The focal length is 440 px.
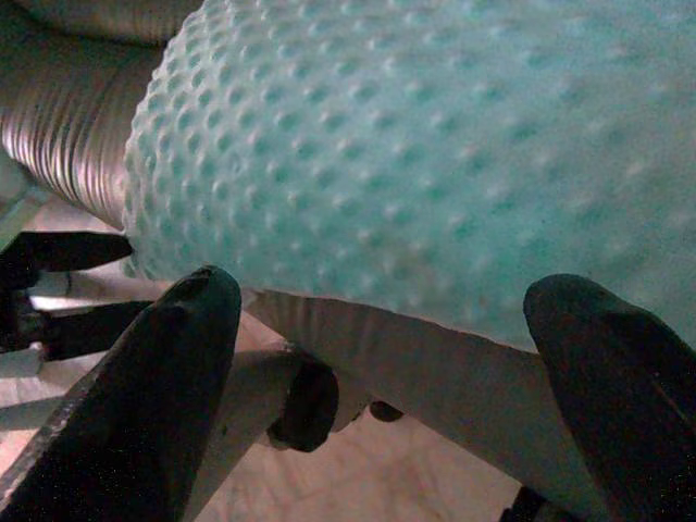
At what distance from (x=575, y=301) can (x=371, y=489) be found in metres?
0.883

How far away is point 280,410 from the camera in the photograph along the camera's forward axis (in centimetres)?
40.8

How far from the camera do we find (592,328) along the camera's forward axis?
76 mm

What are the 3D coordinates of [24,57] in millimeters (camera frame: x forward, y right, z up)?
(568, -421, 260)

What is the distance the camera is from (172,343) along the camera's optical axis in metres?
0.069

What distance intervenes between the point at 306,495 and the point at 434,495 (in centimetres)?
26.2

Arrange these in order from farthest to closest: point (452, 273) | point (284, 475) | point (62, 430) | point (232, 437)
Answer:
point (284, 475) > point (232, 437) > point (452, 273) > point (62, 430)

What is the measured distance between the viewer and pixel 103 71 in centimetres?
48.2

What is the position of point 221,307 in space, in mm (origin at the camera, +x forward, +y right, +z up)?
(89, -26, -11)

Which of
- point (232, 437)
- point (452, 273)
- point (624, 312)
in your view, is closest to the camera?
point (624, 312)

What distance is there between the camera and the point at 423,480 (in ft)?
2.668

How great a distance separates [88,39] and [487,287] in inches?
23.24

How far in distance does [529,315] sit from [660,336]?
3.2 cm

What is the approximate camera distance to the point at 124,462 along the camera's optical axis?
0.057 metres

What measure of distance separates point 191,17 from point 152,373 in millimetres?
221

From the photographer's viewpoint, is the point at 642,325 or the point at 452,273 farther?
the point at 452,273

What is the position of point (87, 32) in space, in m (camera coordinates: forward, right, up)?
(0.509, -0.304, 0.262)

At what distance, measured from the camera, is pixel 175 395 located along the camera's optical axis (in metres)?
0.066

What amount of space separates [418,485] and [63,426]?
2.886 feet

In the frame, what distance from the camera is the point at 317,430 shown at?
1.432ft

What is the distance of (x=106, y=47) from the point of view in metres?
0.496

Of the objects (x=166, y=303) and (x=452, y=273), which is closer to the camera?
(x=166, y=303)
